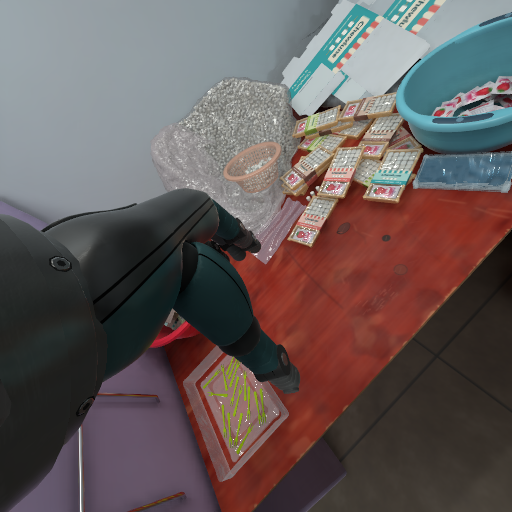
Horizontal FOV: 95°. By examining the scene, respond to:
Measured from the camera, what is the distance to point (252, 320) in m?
0.11

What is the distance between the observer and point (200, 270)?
0.09 m

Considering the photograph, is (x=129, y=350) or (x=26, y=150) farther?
(x=26, y=150)

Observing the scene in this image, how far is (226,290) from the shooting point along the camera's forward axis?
0.306ft

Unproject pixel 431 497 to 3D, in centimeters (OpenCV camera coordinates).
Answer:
(55.8, 76.7, 74.7)

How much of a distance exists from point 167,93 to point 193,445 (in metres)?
0.95

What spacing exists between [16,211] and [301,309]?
2.745ft

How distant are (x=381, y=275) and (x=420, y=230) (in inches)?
4.44

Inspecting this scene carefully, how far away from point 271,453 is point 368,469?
731 mm

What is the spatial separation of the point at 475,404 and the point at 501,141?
33.72 inches

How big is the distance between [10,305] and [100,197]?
3.030 ft

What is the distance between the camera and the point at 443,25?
0.55 meters

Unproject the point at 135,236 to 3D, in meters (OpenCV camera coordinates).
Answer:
(-0.035, -0.006, 0.069)

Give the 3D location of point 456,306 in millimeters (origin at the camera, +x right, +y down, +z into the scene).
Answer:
(797, 201, 935)

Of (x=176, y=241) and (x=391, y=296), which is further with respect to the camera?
(x=391, y=296)

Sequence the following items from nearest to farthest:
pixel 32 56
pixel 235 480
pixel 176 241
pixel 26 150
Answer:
pixel 176 241, pixel 235 480, pixel 32 56, pixel 26 150

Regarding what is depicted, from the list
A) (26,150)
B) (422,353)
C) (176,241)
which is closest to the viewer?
(176,241)

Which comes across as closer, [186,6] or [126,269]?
[126,269]

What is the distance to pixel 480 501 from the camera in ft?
2.29

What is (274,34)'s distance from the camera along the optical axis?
832 mm

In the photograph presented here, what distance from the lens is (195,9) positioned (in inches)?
27.09

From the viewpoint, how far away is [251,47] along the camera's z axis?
813mm

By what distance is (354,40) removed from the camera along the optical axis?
0.68 metres
